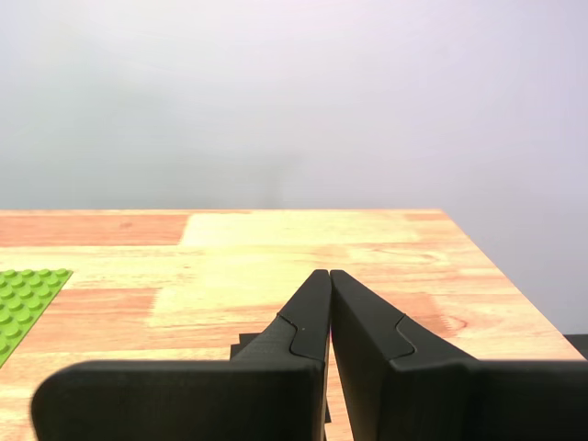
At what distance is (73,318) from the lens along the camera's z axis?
0.32 m

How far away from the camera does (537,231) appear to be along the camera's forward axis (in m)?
1.17

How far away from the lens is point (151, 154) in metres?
0.99

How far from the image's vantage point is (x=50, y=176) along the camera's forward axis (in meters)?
0.99

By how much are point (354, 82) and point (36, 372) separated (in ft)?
2.89

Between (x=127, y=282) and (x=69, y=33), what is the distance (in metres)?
0.78

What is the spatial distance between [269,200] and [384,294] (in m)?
0.75

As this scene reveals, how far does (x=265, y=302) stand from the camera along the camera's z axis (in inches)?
13.65

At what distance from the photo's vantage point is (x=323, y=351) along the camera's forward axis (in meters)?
0.06

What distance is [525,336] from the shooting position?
0.32 metres

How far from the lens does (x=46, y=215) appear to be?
47.4 cm

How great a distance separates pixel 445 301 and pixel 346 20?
75.7cm

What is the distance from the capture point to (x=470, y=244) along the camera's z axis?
1.497 ft

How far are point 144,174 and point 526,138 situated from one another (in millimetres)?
1085

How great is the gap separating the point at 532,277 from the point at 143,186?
1.31 meters

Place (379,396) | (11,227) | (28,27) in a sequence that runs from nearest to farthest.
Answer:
(379,396) → (11,227) → (28,27)

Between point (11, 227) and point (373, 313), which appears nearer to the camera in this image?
point (373, 313)

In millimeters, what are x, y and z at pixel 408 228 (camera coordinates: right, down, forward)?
(145, 10, 485)

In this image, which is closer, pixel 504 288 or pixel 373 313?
pixel 373 313

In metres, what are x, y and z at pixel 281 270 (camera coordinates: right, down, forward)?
(-0.020, 0.054, 0.392)

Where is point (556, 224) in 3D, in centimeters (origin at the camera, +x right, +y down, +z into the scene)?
(82.7, 1.3, 116.0)

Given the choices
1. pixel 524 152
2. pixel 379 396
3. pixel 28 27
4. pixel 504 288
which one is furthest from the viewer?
pixel 524 152

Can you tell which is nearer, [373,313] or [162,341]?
[373,313]
